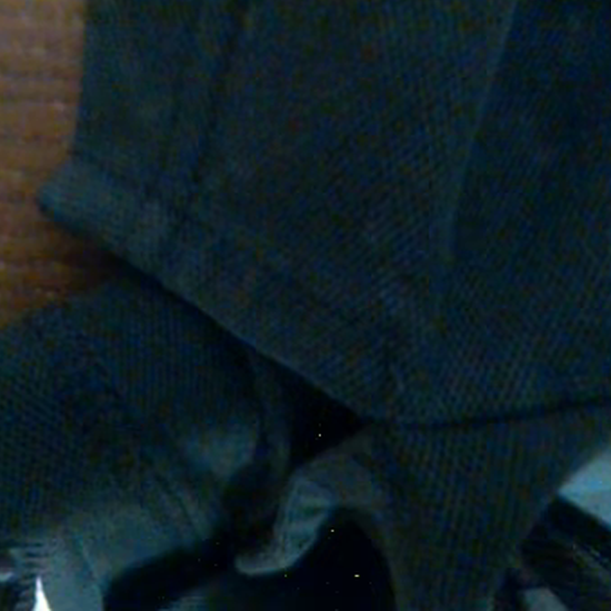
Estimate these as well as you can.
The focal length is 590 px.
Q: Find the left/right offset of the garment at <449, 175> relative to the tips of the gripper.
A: Right by 0.8 in.
